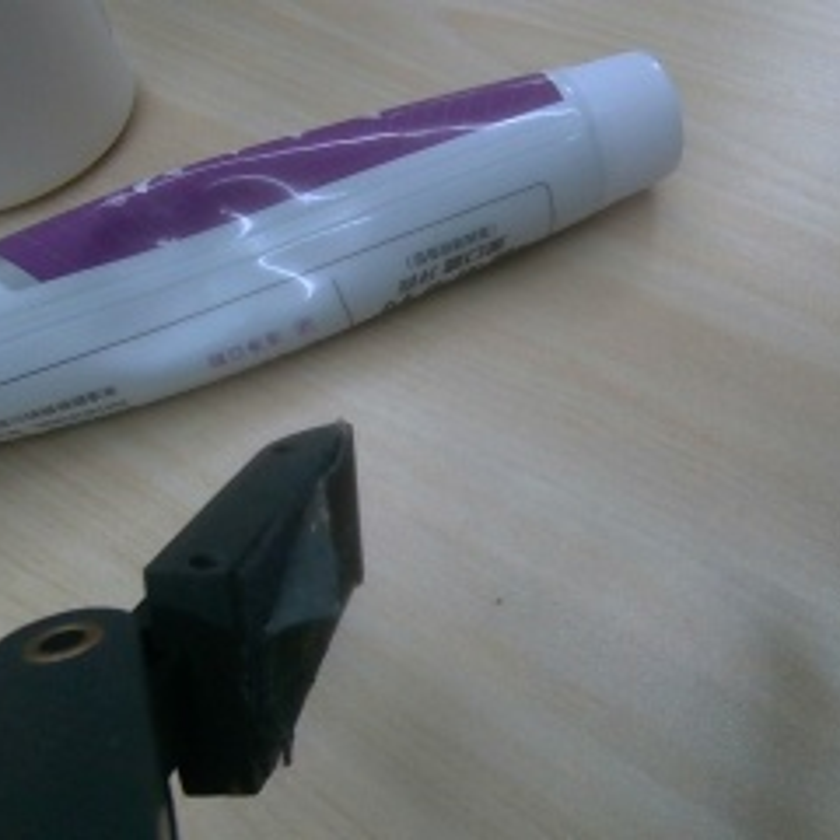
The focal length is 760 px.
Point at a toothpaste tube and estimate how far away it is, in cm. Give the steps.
Position in the image: (232, 229)
Edges: (194, 167), (263, 357)
Size in pixels = sqrt((263 - 194)^2 + (357 - 167)^2) = 202 px
Actual size: about 3.6 cm
Depth = focal length * actual size / size in pixels = 760 * 3.6 / 202 = 13.5 cm
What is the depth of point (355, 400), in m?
0.147
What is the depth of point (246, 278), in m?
0.135
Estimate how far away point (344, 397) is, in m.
0.148
